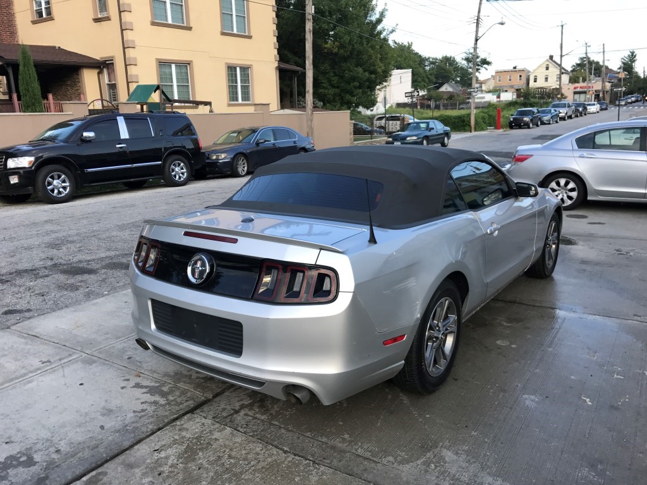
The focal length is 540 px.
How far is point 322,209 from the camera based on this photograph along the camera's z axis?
366cm

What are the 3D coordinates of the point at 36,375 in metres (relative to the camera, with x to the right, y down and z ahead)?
(-2.02, 0.94, 3.83)

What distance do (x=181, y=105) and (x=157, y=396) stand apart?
2030 cm

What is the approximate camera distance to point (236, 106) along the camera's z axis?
80.9 ft

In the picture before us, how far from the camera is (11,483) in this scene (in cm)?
273

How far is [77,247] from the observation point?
750cm

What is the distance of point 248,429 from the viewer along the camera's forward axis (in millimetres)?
3191

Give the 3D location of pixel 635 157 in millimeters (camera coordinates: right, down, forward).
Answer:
(4929, -1341, 8586)

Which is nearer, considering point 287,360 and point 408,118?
point 287,360

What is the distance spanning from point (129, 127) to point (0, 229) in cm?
486

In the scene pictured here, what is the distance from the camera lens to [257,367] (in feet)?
9.36

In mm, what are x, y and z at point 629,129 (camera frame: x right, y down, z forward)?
(4935, -1818, 8773)

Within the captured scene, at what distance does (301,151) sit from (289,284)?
15.7 meters

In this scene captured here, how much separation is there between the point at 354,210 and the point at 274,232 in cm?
73

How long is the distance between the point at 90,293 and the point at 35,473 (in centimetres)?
304

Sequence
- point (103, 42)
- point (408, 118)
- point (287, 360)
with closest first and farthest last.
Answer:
point (287, 360), point (103, 42), point (408, 118)

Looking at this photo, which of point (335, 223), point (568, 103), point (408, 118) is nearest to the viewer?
point (335, 223)

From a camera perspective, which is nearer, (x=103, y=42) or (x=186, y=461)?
(x=186, y=461)

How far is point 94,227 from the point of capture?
29.2 ft

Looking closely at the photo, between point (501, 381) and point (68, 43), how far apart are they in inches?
943

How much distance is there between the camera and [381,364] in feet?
9.87

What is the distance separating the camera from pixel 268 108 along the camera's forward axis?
23.4 metres

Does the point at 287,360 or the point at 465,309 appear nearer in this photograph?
the point at 287,360
